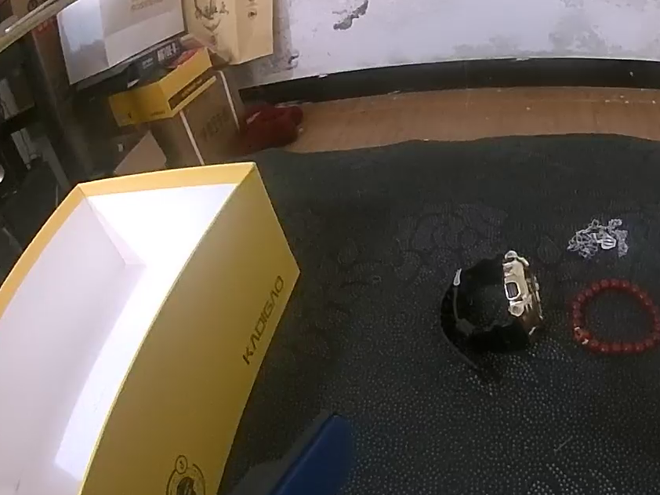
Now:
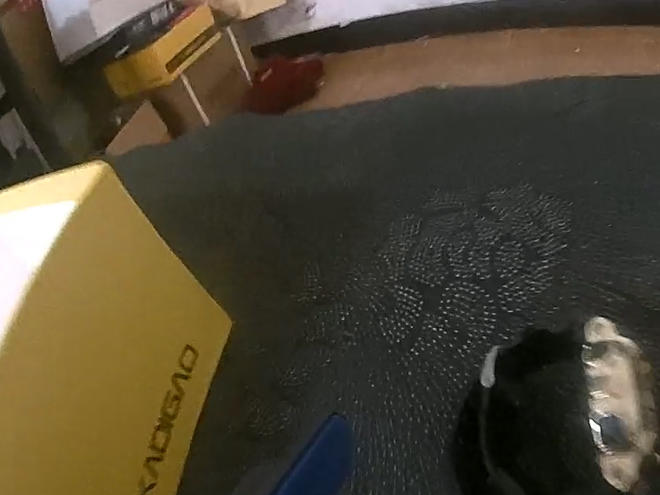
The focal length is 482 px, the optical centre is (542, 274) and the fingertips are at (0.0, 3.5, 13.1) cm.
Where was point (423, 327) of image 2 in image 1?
[420, 271]
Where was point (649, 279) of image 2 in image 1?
[545, 248]
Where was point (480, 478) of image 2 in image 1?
[452, 324]
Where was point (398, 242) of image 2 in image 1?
[404, 231]
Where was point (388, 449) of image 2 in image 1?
[401, 329]
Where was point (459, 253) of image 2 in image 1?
[440, 236]
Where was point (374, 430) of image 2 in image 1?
[393, 322]
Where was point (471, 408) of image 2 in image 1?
[448, 299]
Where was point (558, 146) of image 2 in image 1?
[499, 179]
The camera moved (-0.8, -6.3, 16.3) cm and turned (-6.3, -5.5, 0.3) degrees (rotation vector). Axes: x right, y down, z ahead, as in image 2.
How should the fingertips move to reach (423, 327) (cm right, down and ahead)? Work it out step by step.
In image 1: (420, 271)
Lens distortion: small
With the camera's turn undone = (420, 271) rotated by (6.3, 5.5, -0.3) degrees = (467, 219)
Parallax in y = 219 − 327 = -108 px
Pixels from centre = 219 − 274 = -55 px
Depth = (focal length × move down − pixels from centre × move ahead) ÷ parallax = (482 × (-6.3) − (-55) × 16.3) ÷ (-108) = (-3036.6 − (-896.5)) ÷ (-108) = -2140.1 ÷ (-108) = 19.8 cm
Right of the camera = (x − centre x) × depth ÷ focal length = (423 − 542) × 19.8 ÷ 482 = -4.9 cm
Down from the camera = (y − centre y) × depth ÷ focal length = (327 − 274) × 19.8 ÷ 482 = 2.2 cm
From the fingertips = (right, down, depth) − fingertips = (-4.9, 2.2, 19.8) − (0.0, 3.5, 13.1) = (-4.9, -1.3, 6.7) cm
Between the fingers? no
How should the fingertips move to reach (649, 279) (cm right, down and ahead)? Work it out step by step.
In image 1: (545, 248)
Lens distortion: small
With the camera's turn undone = (545, 248) rotated by (6.3, 5.5, -0.3) degrees = (592, 194)
Parallax in y = 194 − 279 = -85 px
Pixels from centre = 194 − 274 = -80 px
Depth = (focal length × move down − pixels from centre × move ahead) ÷ parallax = (482 × (-6.3) − (-80) × 16.3) ÷ (-85) = (-3036.6 − (-1304)) ÷ (-85) = -1732.6 ÷ (-85) = 20.4 cm
Right of the camera = (x − centre x) × depth ÷ focal length = (649 − 542) × 20.4 ÷ 482 = 4.5 cm
Down from the camera = (y − centre y) × depth ÷ focal length = (279 − 274) × 20.4 ÷ 482 = 0.2 cm
From the fingertips = (right, down, depth) − fingertips = (4.5, 0.2, 20.4) − (0.0, 3.5, 13.1) = (4.5, -3.3, 7.3) cm
Between the fingers? no
